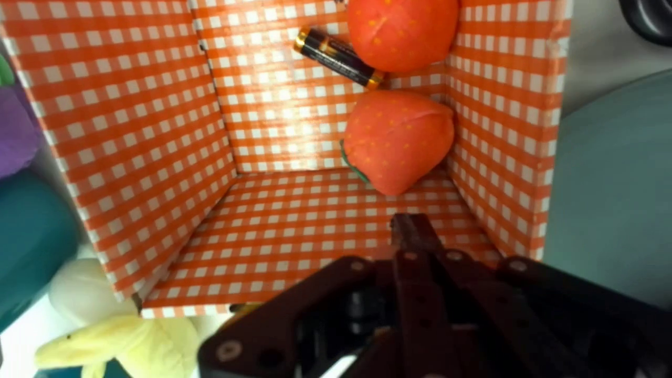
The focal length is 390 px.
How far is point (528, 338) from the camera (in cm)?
8.2
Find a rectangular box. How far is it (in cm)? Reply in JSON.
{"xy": [125, 121], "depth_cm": 17.3}
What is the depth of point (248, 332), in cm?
9.2
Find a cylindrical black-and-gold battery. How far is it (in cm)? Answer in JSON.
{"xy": [336, 56], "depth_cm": 20.5}
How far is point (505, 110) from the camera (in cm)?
15.2
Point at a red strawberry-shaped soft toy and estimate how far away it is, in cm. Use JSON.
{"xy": [398, 138], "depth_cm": 19.1}
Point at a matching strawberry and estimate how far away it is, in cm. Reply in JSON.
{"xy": [403, 33], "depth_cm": 17.7}
